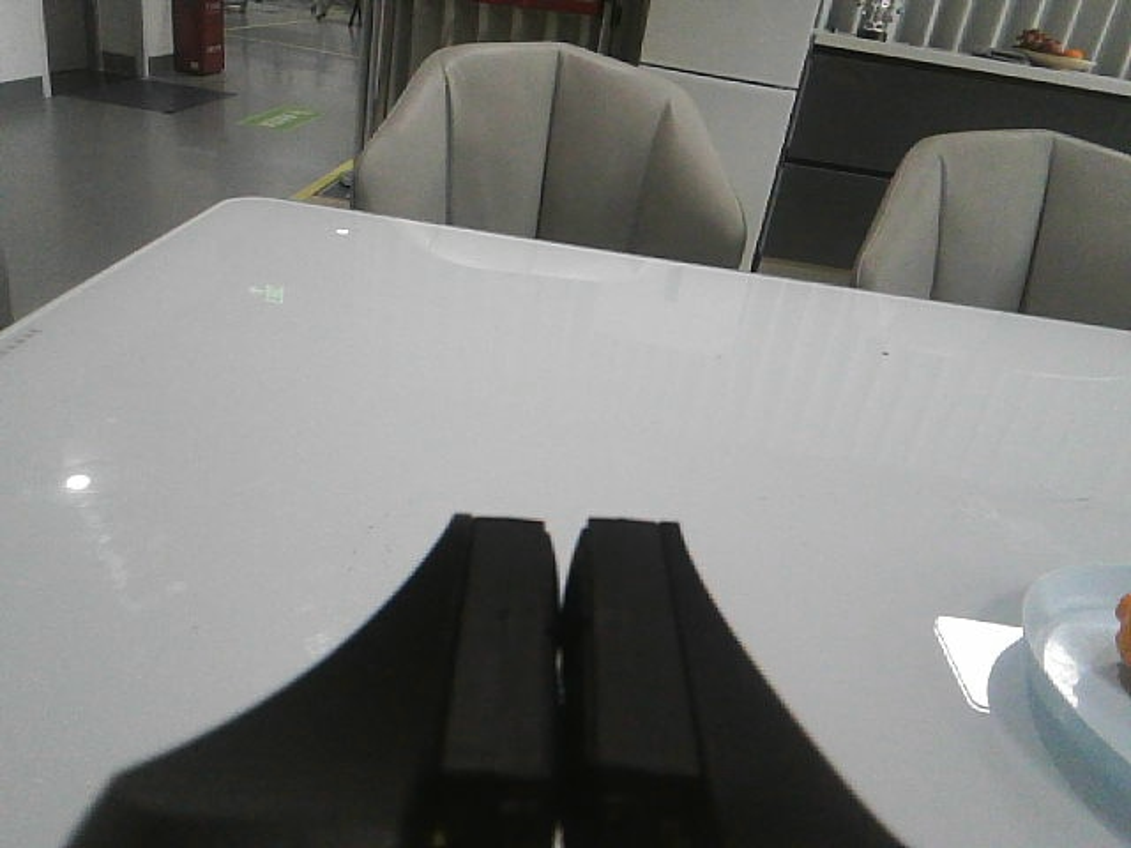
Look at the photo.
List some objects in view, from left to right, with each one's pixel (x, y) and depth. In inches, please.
beige chair: [543, 140], 45.9 in
beige chair: [1038, 223], 42.7 in
fruit plate: [1070, 622], 16.9 in

